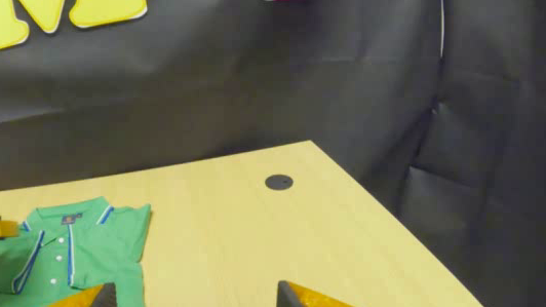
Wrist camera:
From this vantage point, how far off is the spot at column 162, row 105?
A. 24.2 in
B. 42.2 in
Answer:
A. 24.2 in
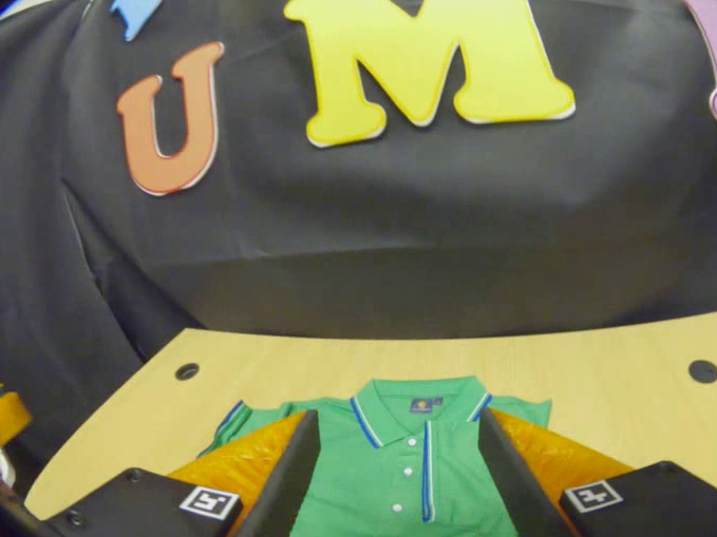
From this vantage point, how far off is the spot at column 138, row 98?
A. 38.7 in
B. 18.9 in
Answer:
B. 18.9 in
